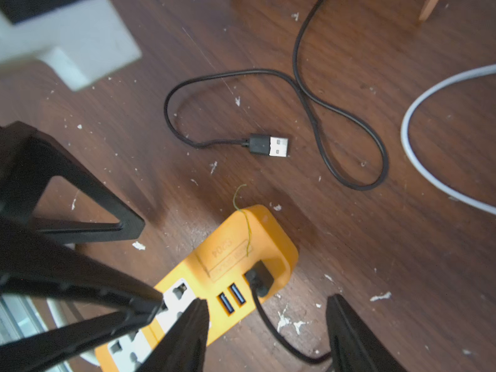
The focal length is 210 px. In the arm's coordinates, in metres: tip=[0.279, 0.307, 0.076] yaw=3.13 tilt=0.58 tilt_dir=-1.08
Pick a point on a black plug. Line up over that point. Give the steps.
Black plug: pixel (259, 278)
Spot straight below the gripper: (270, 289)
Gap right in the picture ≈ -0.005 m
Gap up in the picture ≈ 0.005 m
Picture right, in the arm's axes = (cos(yaw), sin(yaw)) = (cos(3.13), sin(3.13)) = (-1.000, 0.012)
Picture up, in the arm's axes = (-sin(yaw), cos(yaw)) = (-0.012, -1.000)
Move = gap right × picture right + gap up × picture up = -0.005 × (-1.000, 0.012) + 0.005 × (-0.012, -1.000) = (0.005, -0.005) m
Target = tip + move = (0.279, 0.307) + (0.005, -0.005) = (0.284, 0.302) m
Length of the move = √(0.005² + (-0.005)²) = 0.007 m
Lined up before the move (within 0.02 m)? 0.007 < 0.02, so yes
